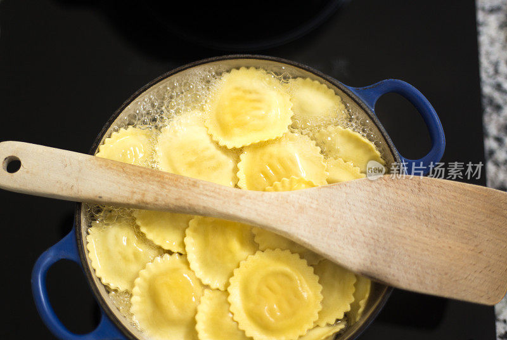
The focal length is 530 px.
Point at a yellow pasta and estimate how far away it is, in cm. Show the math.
Pixel: (281, 162)
Edges: (237, 168), (323, 156)
Size in pixels = √((323 − 237)² + (168 − 156)²) = 87 px
Real size ≈ 5.7 cm
Distance from the camera = focal length × real size ÷ size in pixels = 530 × 5.7 ÷ 87 = 34.7 cm
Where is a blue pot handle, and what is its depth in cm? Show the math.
Pixel: (422, 110)
Edges: (380, 82), (441, 158)
Size in pixels = √((441 − 380)² + (158 − 82)²) = 97 px
Real size ≈ 6.3 cm
Distance from the camera = focal length × real size ÷ size in pixels = 530 × 6.3 ÷ 97 = 34.4 cm
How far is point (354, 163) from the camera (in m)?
0.349
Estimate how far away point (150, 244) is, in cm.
34.7
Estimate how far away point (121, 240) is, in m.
0.340
